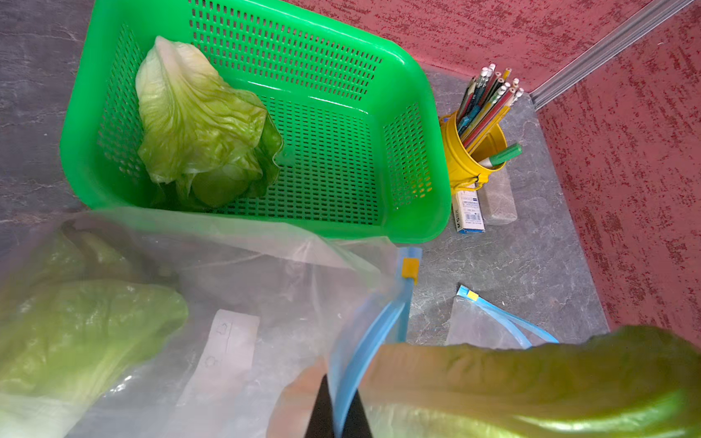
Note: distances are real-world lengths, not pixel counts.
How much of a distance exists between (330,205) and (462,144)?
185mm

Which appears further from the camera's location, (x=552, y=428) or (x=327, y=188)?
(x=327, y=188)

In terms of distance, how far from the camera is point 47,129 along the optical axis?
0.28 metres

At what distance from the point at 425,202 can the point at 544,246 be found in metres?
0.35

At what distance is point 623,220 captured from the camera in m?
0.62

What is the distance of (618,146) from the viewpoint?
63.2 cm

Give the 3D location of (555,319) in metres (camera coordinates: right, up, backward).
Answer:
(0.365, -0.170, -0.512)

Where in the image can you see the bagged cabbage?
[51, 326]

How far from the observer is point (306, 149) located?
1.293ft

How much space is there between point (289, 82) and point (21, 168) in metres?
0.30

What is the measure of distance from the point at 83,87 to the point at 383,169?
34.6cm

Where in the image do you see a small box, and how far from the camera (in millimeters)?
[468, 210], 479 millimeters

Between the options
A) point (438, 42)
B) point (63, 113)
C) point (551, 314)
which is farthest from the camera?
point (438, 42)

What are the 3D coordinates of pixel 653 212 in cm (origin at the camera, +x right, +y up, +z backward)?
(59.6, 1.1, -57.9)

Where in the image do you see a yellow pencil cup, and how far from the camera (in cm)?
(471, 154), 39.4 cm

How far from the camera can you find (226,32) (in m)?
0.33

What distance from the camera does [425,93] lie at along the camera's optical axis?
0.40m

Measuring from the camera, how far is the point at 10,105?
0.885ft

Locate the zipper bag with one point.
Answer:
[266,291]

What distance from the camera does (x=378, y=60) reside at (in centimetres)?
39.9

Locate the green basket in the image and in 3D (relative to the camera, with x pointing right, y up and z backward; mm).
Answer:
(287, 47), at (-82, 206, -362)

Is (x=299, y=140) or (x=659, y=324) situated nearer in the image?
(x=299, y=140)
